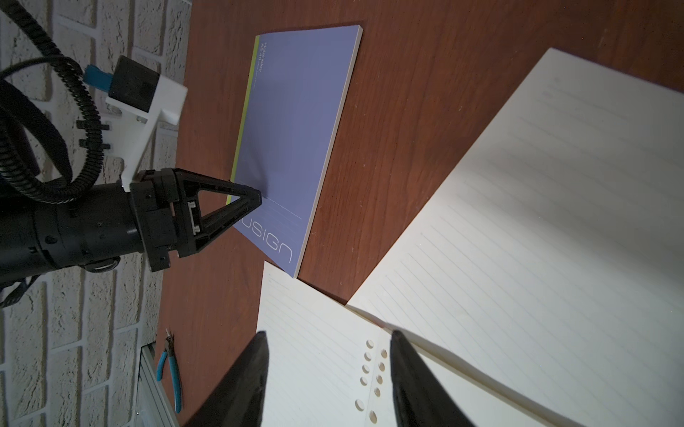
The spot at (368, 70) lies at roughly 19 cm from the camera.
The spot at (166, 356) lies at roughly 46 cm from the camera.
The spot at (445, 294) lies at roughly 15 cm from the camera.
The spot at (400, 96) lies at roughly 17 cm from the camera.
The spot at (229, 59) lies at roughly 32 cm from the camera.
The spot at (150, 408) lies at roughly 51 cm from the camera.
